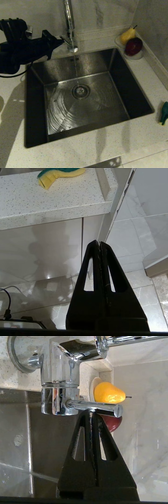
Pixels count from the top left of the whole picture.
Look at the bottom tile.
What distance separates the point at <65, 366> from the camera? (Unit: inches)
7
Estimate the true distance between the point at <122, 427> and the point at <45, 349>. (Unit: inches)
17
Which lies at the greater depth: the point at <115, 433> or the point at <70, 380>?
point at <115, 433>
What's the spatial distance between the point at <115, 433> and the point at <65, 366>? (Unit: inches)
16
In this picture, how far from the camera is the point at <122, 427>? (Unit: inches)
21
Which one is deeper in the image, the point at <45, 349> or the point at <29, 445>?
point at <29, 445>
